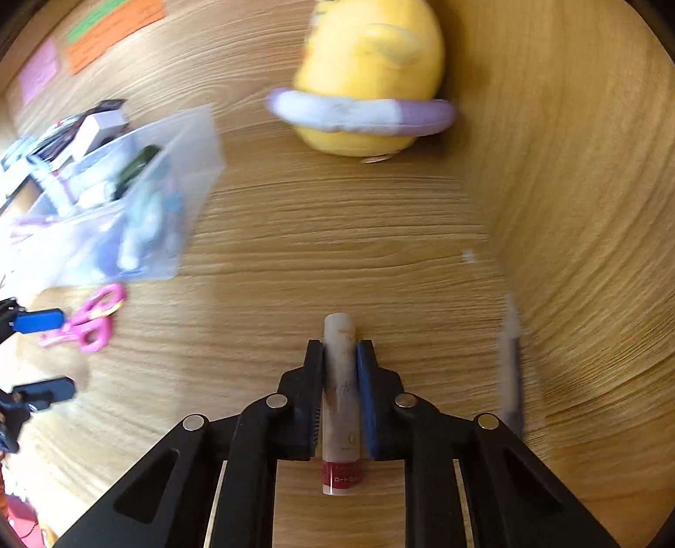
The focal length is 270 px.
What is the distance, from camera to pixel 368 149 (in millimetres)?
203

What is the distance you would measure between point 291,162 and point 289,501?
10.70 inches

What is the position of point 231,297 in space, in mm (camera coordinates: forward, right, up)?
(160, -66, -15)

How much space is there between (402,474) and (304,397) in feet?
0.218

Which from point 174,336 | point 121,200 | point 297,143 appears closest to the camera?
point 121,200

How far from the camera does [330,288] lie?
0.160m

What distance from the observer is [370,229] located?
0.615ft

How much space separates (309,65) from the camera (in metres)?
0.160

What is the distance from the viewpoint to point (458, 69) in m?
0.158

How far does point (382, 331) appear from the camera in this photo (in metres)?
0.141

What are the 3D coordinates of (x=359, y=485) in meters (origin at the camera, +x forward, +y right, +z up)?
(0.088, 0.010, -0.088)

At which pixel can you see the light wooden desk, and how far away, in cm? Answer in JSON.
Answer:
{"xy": [297, 237], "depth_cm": 18.7}

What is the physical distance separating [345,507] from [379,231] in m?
0.169

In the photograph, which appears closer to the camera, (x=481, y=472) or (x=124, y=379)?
(x=481, y=472)

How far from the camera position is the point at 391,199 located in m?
0.208

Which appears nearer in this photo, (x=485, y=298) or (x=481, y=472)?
(x=481, y=472)

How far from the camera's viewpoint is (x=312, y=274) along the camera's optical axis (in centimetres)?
16.7

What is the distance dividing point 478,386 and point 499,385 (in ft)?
0.043
